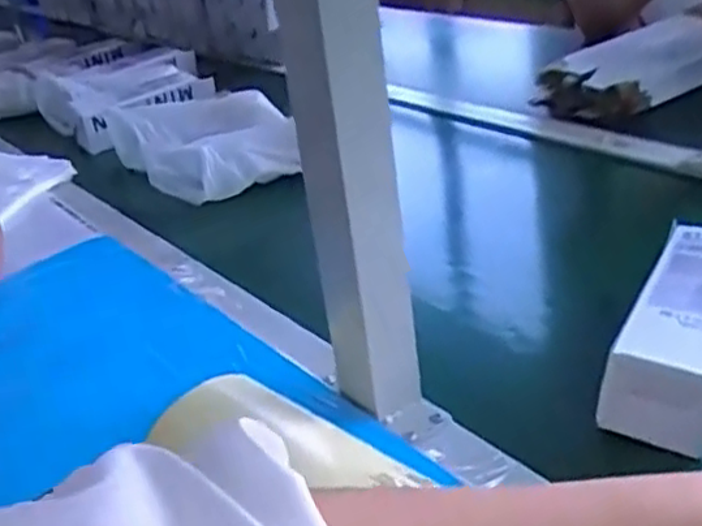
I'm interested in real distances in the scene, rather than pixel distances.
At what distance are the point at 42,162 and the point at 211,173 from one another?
298 mm

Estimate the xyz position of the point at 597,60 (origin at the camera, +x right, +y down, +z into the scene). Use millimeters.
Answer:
(298, -247, 1022)

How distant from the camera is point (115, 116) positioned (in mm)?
1066

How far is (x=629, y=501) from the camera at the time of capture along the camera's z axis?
0.34 metres

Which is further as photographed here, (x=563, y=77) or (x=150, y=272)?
(x=563, y=77)

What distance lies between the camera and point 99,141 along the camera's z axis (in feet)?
3.53

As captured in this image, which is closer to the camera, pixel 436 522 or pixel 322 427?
pixel 436 522

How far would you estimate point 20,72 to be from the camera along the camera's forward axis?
1334mm

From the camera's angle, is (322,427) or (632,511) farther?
(322,427)

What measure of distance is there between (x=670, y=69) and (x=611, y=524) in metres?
0.83

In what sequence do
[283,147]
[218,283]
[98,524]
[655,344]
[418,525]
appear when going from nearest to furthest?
[98,524] → [418,525] → [655,344] → [218,283] → [283,147]

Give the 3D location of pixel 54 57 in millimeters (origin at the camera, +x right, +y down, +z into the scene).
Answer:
(-517, -358, 1392)

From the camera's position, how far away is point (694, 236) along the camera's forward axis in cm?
60.7

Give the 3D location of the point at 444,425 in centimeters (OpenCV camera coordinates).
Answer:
(6.1, 10.6, 54.6)

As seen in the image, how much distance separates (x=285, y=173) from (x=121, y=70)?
47.2 centimetres

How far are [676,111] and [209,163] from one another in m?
0.55

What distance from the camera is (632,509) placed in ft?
1.10

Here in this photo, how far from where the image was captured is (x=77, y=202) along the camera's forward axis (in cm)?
95.7

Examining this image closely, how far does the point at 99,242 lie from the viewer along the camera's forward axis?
2.715 feet

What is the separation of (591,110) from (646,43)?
16.8cm

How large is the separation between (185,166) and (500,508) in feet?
2.19

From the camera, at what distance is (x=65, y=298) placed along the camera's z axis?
765 mm

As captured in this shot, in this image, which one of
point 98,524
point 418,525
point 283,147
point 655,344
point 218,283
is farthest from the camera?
point 283,147
